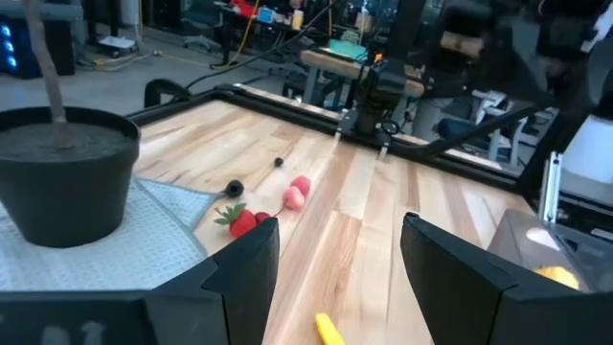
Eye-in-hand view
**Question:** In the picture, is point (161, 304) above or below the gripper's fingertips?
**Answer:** below

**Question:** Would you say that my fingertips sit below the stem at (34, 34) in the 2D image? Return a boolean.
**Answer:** true

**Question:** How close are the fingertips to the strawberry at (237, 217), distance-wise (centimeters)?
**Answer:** 25.4 cm

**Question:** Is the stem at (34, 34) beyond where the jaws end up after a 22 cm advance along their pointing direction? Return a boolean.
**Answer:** false

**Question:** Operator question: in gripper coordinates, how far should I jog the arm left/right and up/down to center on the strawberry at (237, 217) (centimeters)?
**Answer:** left by 9.2 cm, down by 10.6 cm

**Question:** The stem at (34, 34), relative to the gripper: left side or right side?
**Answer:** left

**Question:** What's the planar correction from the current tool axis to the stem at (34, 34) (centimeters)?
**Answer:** left by 21.4 cm, up by 7.6 cm

